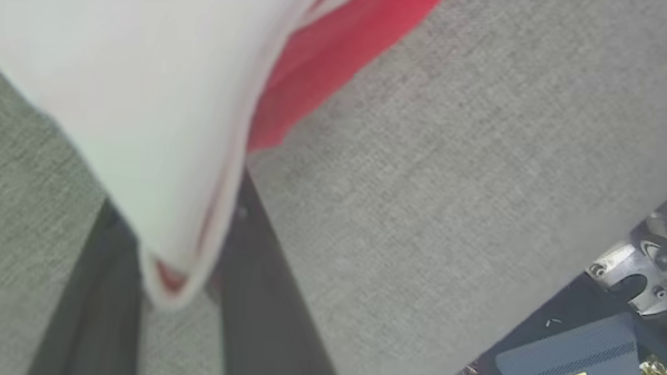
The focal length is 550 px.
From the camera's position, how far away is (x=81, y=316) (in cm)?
6.5

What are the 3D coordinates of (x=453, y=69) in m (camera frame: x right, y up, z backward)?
(0.029, 0.029, -0.138)

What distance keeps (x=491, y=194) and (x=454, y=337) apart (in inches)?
1.99

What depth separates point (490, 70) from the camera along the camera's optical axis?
14.2cm

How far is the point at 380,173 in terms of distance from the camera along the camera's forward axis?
5.78 inches

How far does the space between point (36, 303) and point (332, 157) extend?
0.273ft

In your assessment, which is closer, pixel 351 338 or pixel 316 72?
pixel 316 72

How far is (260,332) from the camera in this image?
68 mm

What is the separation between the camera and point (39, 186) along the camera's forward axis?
11.7 centimetres

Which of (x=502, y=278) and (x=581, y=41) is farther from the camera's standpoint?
(x=502, y=278)

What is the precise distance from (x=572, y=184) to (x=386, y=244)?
0.06 metres

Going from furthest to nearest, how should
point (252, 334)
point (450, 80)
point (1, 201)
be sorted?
1. point (450, 80)
2. point (1, 201)
3. point (252, 334)

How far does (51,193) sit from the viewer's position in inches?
4.68

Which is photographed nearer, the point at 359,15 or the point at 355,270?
the point at 359,15

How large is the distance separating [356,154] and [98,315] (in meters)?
0.09

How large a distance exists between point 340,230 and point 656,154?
0.09 meters

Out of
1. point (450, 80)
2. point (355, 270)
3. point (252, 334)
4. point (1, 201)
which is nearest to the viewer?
point (252, 334)

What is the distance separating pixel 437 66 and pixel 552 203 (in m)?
0.06

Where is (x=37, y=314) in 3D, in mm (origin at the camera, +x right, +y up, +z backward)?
(-74, -33, -133)

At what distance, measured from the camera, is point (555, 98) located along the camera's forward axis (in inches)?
6.02

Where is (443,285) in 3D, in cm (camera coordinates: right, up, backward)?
(3.1, -2.7, -17.4)

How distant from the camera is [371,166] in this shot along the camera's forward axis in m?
0.14

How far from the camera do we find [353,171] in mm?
144
